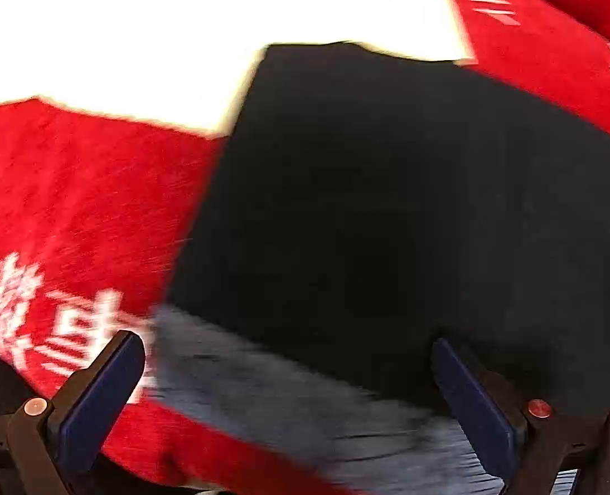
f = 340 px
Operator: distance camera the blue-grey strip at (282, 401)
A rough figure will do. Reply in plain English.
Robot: The scene depth at the blue-grey strip at (282, 401) is 11 centimeters.
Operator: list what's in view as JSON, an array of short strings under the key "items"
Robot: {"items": ["black cloth-like item with grey band", "red fabric with white markings", "bright pale area", "two gripper fingers with dark blue pads"]}
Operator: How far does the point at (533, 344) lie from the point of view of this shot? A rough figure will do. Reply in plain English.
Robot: The estimated depth of the point at (533, 344) from the camera is 11 centimeters.
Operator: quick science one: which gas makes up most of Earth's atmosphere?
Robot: Nitrogen makes up most of Earth's atmosphere.
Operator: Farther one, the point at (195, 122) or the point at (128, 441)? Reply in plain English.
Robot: Of the point at (195, 122) and the point at (128, 441), the more distant from the viewpoint is the point at (195, 122).
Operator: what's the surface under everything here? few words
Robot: Red fabric with white markings
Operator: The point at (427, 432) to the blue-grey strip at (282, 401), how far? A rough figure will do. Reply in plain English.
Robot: The direct distance between the point at (427, 432) and the blue-grey strip at (282, 401) works out to 6 centimeters.
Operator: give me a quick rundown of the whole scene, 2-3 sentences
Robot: A dark, nearly black piece of what looks like cloth with a grey band along its lower edge lies on red fabric with white character-like markings. Two gripper fingers with dark blue pads come in from the bottom of the view. The top left is a very bright, washed-out pale area.
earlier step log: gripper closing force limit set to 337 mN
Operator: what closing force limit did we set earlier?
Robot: The closing force limit was set to 337 mN.
